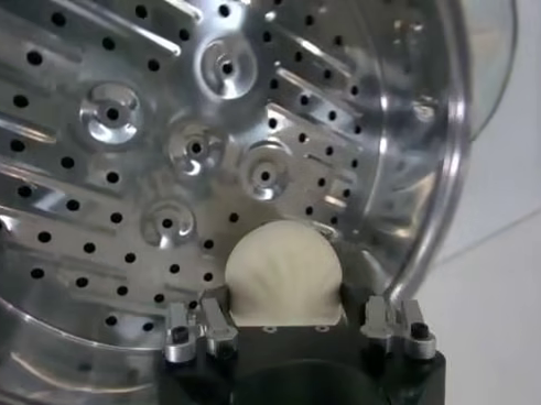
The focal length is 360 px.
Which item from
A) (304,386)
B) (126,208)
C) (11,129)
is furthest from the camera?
(126,208)

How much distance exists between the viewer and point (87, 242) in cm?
22.1

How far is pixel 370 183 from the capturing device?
0.278 m

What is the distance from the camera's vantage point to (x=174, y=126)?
22.3 cm

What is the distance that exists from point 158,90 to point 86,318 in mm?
152

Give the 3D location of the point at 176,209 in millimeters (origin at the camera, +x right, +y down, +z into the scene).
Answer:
(-61, 5, 237)

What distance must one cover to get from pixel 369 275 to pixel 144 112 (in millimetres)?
184

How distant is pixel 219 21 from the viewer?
0.709 ft

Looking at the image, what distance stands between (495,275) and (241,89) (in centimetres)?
46.7

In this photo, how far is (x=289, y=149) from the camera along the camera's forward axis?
254mm

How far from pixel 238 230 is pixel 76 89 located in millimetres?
130

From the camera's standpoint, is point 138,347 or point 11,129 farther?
point 138,347

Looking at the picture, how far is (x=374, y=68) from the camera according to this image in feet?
0.820

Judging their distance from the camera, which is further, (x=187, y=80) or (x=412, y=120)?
(x=412, y=120)

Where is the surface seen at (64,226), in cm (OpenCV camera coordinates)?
(-12.2, 1.4, 21.4)

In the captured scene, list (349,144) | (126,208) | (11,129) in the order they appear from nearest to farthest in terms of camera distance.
(11,129)
(126,208)
(349,144)

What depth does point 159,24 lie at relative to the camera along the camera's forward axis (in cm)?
20.4

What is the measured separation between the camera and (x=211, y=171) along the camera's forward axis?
0.783 feet

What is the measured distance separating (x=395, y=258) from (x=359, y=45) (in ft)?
0.478

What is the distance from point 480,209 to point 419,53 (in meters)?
0.434

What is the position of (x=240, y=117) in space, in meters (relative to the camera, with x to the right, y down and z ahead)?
(-0.019, -0.055, 0.236)

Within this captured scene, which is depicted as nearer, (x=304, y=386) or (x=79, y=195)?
(x=304, y=386)

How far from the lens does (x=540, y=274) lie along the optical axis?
19.16 inches
